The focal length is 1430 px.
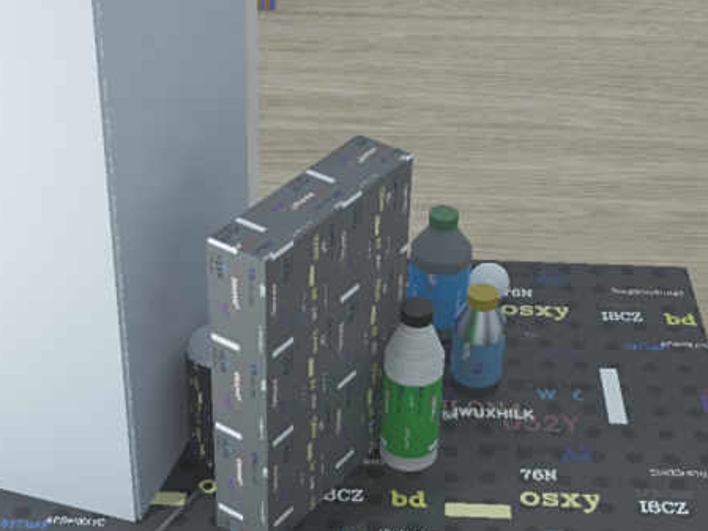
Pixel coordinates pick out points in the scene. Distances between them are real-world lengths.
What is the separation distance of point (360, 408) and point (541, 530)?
0.19 meters

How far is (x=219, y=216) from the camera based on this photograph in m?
1.32

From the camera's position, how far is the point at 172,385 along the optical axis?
1.28 meters

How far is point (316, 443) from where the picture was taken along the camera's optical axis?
124.5 cm

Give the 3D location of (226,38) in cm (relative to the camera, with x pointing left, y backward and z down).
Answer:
(11.1, -125.0, -19.8)

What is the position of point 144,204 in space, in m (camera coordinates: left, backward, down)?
(0.167, -1.138, -0.049)

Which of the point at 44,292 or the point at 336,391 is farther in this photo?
the point at 336,391

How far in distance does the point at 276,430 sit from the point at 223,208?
24.8 cm

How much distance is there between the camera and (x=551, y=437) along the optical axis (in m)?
1.38

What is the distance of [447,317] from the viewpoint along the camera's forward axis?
4.866ft

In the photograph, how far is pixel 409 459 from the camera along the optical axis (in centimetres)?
132.2

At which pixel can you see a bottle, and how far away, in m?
[442,267], 1.447 m

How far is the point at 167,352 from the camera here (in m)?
1.25

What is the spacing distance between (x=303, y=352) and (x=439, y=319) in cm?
34.1

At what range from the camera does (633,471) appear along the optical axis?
1.34 m

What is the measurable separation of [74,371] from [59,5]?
0.33m

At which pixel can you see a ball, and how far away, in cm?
(491, 276), 153.1 cm
